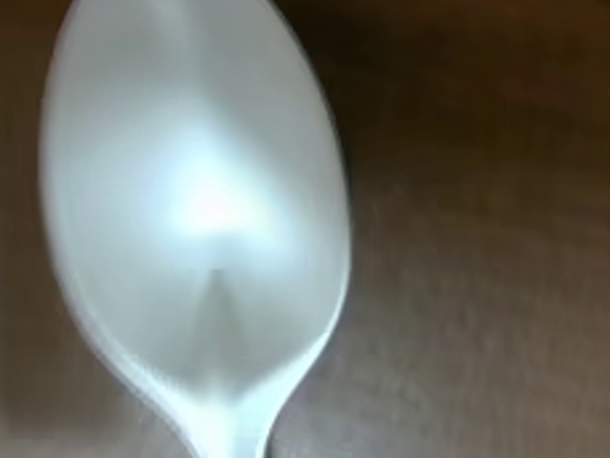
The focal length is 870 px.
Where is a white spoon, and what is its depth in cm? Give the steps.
Pixel: (193, 169)
Opposite edges: (93, 345), (340, 304)
Size in the image = sqrt((340 - 93)**2 + (345 - 304)**2) = 250 px
True size ~ 3.3 cm
Distance from the camera = focal length * true size / size in the image = 870 * 3.3 / 250 = 11.5 cm
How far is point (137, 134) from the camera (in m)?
0.105
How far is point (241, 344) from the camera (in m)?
0.116
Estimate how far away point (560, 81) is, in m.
0.115
